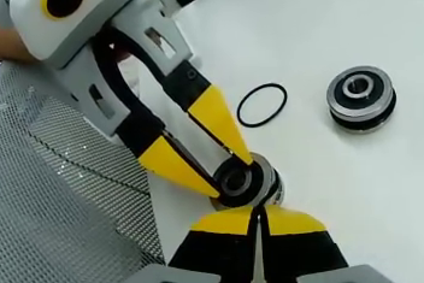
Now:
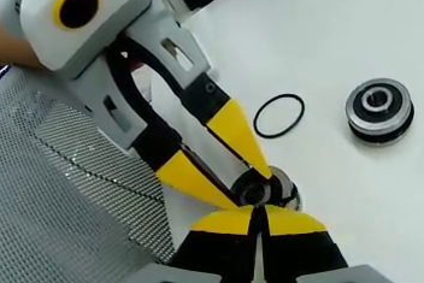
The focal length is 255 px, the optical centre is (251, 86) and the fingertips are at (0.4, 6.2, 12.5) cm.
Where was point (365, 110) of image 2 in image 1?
[346, 97]
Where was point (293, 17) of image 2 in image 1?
[278, 9]
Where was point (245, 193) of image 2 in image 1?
[226, 179]
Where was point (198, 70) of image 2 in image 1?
[180, 57]
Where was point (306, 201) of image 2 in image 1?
[287, 188]
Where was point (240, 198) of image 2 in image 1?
[221, 184]
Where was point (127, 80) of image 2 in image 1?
[112, 69]
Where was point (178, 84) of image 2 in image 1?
[161, 72]
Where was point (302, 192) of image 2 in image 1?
[284, 178]
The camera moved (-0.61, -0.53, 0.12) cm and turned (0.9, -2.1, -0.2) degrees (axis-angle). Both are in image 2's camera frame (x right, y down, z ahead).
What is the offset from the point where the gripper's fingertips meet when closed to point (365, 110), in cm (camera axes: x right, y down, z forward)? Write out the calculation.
Same point in image 1: (346, 97)
Lens distortion: too large to triangulate
Depth by eye ≈ 13.7 cm
Right of the camera ≈ 6.6 cm
Down from the camera ≈ 1.4 cm
From the fingertips = (right, down, depth) - fingertips = (6.6, 1.4, 13.7) - (0.4, 6.2, 12.5) = (6.2, -4.8, 1.2) cm
Between the fingers? no
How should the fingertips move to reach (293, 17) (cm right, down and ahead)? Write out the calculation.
Same point in image 1: (278, 9)
Lens distortion: small
Without the rotation = (278, 9) rotated by (-0.9, 2.1, 0.2) degrees = (288, 13)
Disparity in x = 288 - 293 = -5 px, too small to triangulate
Depth by eye ≈ 31.3 cm
Right of the camera ≈ 5.4 cm
Down from the camera ≈ -8.8 cm
From the fingertips = (right, down, depth) - fingertips = (5.4, -8.8, 31.3) - (0.4, 6.2, 12.5) = (5.0, -15.0, 18.8) cm
Between the fingers? no
